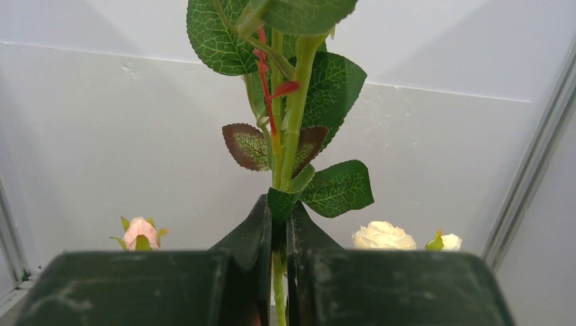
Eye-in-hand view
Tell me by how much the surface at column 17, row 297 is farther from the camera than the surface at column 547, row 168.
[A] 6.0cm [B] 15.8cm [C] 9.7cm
[B]
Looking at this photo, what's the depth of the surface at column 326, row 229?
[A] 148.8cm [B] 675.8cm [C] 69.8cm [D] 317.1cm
[C]
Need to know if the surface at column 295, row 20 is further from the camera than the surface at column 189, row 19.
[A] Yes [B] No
[B]
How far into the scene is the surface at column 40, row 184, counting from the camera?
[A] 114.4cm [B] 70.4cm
[B]
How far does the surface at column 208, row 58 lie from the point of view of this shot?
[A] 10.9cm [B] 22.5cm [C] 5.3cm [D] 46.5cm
[A]
